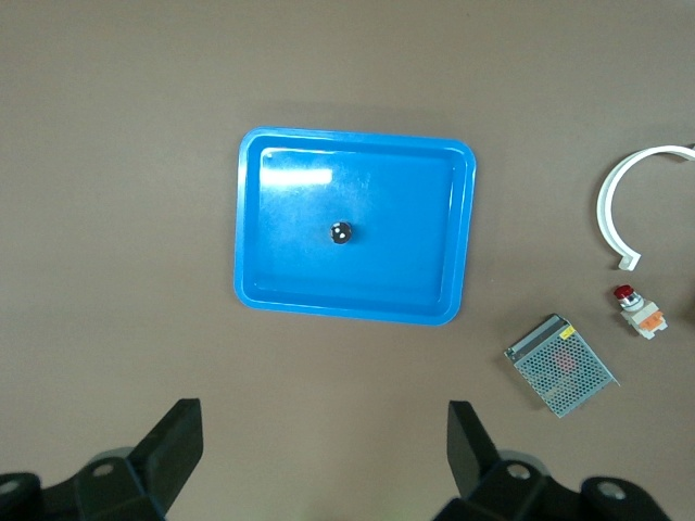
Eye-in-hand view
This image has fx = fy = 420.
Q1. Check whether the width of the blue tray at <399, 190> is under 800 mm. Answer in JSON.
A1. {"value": true}

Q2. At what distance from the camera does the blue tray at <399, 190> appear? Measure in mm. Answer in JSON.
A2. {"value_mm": 619}

